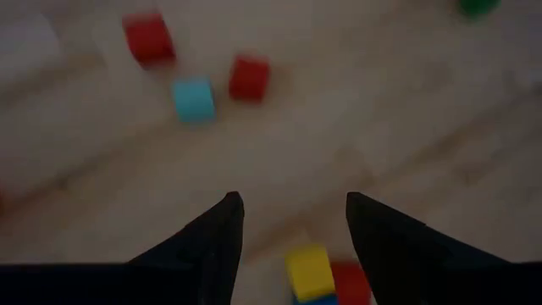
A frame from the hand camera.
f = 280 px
Left/right offset of the blue wooden cube seen at (192, 94) with respect to the end effector? Report lengths in centimeters. Round it. Answer: 8 centimeters left
Left/right offset of the red rounded block seen at (352, 289) with respect to the end effector? Report lengths in centimeters. Round it. Answer: 5 centimeters right
Say the move that gets the fingers lined up with the yellow cube seen at (307, 261). Report lengths in centimeters. Round it. Answer: 2 centimeters right, 9 centimeters down
According to the camera on the gripper, do we move up or down to point at the blue wooden cube seen at (192, 94)? Answer: Up
Up or down in the image to point at the red rounded block seen at (352, 289)? Answer: Down
How much more must the gripper move forward for its fingers to be level with the yellow cube seen at (307, 261)? Report lengths in centimeters. Round it. Answer: Approximately 7 centimeters
What's the camera depth reading for the red rounded block seen at (352, 289)? Report lengths in centimeters. Round it. Answer: Approximately 22 centimeters
